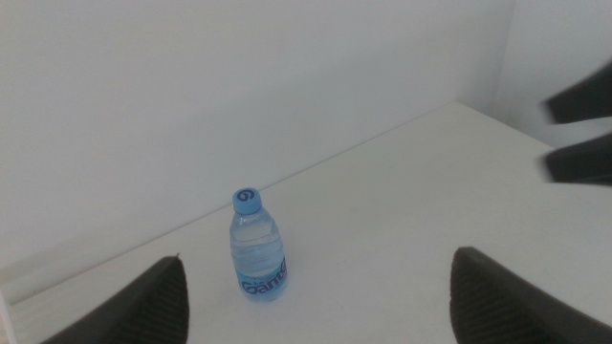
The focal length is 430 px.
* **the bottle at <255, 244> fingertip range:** 39.0 cm
